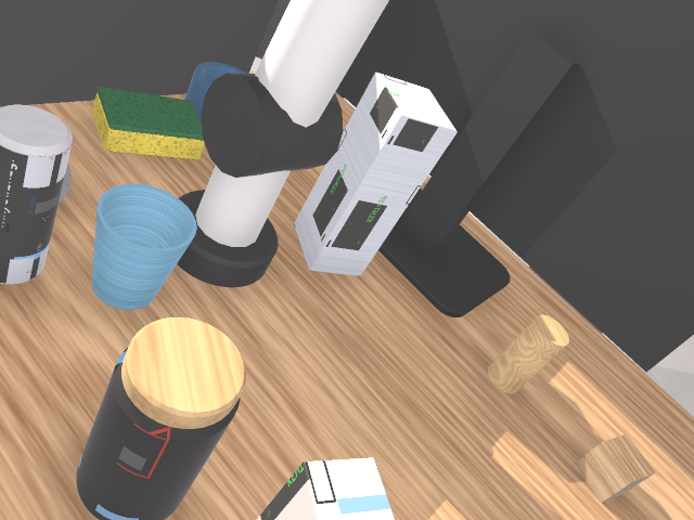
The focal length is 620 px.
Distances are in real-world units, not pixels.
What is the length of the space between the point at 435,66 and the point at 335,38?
307 millimetres

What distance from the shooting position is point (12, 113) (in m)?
0.413

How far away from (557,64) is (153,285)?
1.422ft

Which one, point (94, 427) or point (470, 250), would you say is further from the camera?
point (470, 250)

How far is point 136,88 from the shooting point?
95.4cm

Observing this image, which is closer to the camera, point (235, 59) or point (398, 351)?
point (398, 351)

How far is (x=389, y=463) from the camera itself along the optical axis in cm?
52.2

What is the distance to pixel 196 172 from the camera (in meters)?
0.683

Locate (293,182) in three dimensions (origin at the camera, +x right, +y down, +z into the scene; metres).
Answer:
(-0.065, -0.094, 0.756)

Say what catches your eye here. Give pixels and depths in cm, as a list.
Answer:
- cup (143,224): 52.2 cm
- jar (159,419): 31.7 cm
- box (372,174): 57.7 cm
- cylinder (528,353): 62.3 cm

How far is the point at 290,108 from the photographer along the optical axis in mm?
477

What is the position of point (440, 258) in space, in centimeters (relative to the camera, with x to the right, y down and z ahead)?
(11.6, -0.2, 76.7)

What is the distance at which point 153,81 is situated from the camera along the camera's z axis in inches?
38.17

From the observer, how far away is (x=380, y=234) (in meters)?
0.641

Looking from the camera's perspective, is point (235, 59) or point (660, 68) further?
point (235, 59)

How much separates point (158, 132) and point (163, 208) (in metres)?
0.168

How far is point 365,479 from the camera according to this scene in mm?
281

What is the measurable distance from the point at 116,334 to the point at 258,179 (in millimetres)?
169
